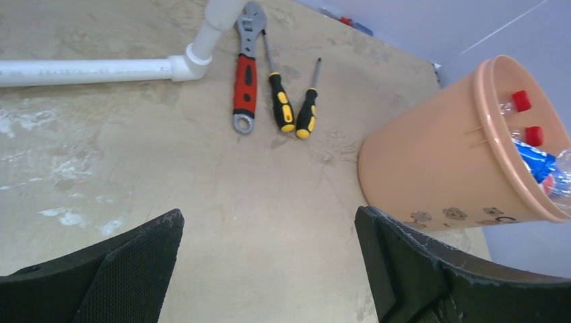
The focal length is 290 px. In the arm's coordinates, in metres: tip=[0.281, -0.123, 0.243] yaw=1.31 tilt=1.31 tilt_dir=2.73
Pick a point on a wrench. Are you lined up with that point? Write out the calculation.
Wrench: at (250, 23)
Spot straight below the gripper: (179, 257)
Offset right in the image ≈ 0.053 m
Offset up in the image ≈ 0.380 m
Image right, in the arm's axes = (cos(yaw), sin(yaw)) = (cos(1.31), sin(1.31)) = (0.258, 0.966)
Image up, in the arm's axes = (-sin(yaw), cos(yaw)) = (-0.966, 0.258)
Move = offset right * image right + offset up * image up = 0.053 * (0.258, 0.966) + 0.380 * (-0.966, 0.258) = (-0.353, 0.149) m
New position = tip + move = (0.281, -0.123) + (-0.353, 0.149) = (-0.072, 0.026) m
Length of the move = sqrt((-0.353)^2 + 0.149^2) = 0.383 m
Lined up (within 0.02 m)? 0.383 >= 0.02, so no
